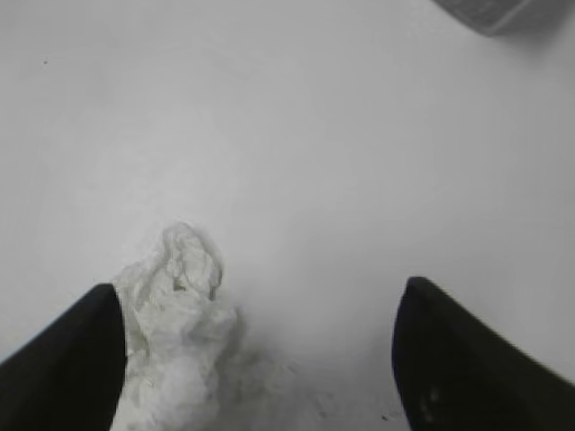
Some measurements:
- Guess how far the spot at pixel (19, 409) is from the lens.
- 73 mm, roughly.
- how far the spot at pixel (558, 194) from the spot at pixel (329, 198)
- Just about 92 mm.
- What's the range from the camera to the spot at pixel (558, 194)?
- About 226 mm from the camera.
